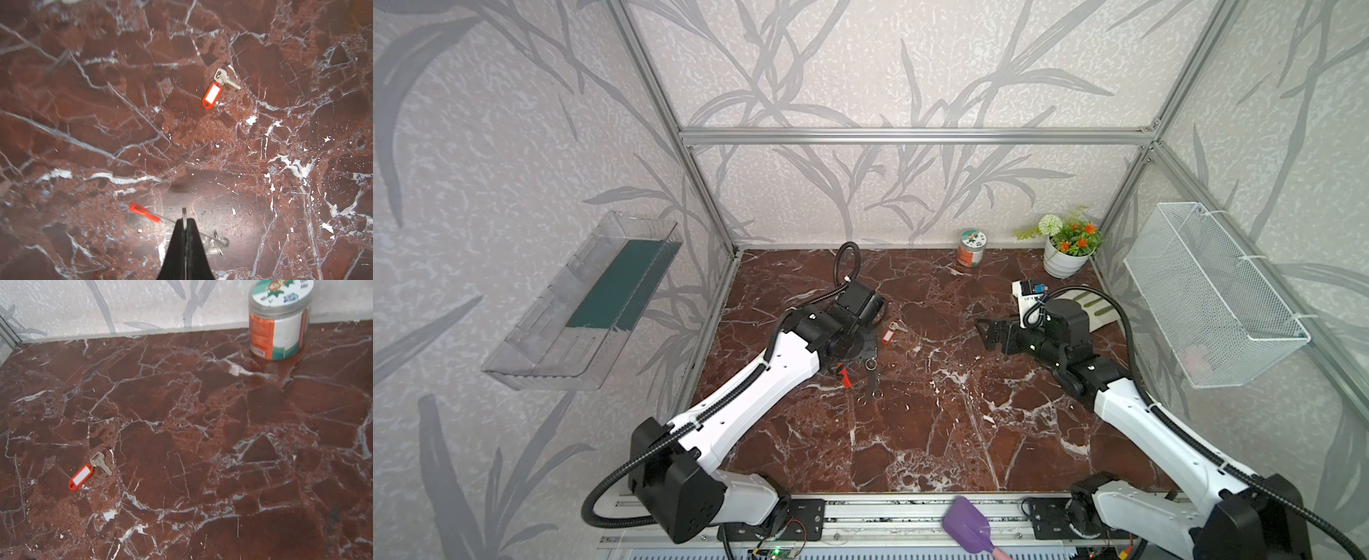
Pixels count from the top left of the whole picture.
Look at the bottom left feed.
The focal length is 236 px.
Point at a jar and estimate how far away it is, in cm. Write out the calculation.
Pixel: (280, 318)
Endpoints: (248, 309), (308, 318)
Size in the image = sqrt((308 - 248)**2 + (318 - 309)**2) = 61 px
True size ~ 8.1 cm
Depth = focal length * true size / size in the image = 236 * 8.1 / 61 = 31.3 cm
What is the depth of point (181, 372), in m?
0.434
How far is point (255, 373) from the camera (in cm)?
37.7
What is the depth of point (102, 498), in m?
0.353
